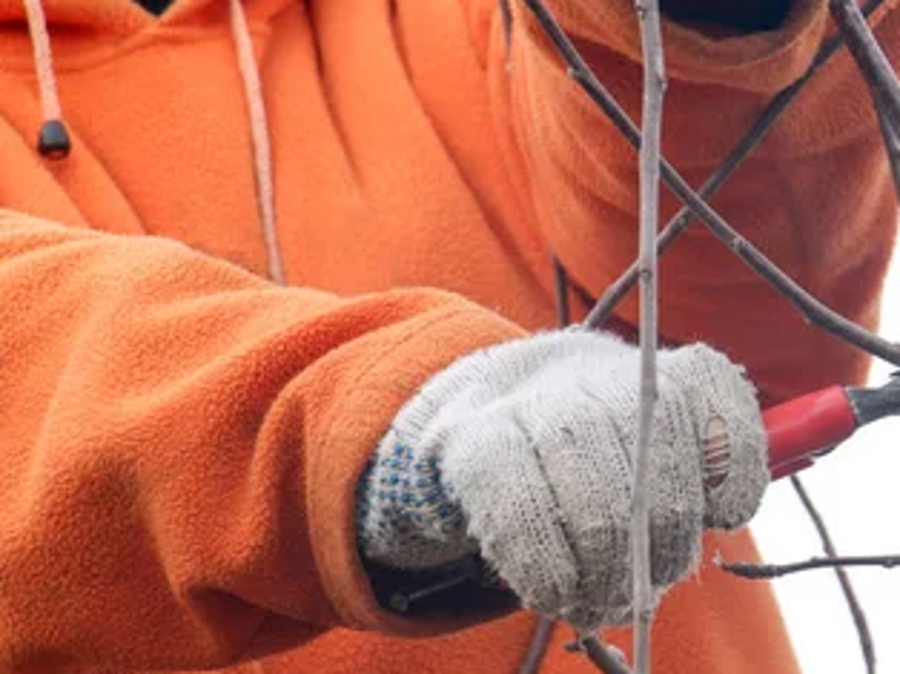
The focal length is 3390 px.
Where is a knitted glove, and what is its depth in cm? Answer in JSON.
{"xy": [563, 468], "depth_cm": 89.0}
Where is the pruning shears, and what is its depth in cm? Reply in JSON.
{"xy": [818, 425], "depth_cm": 96.9}
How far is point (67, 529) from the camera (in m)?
0.940
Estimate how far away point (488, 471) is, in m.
0.889
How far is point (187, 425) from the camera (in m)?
0.930
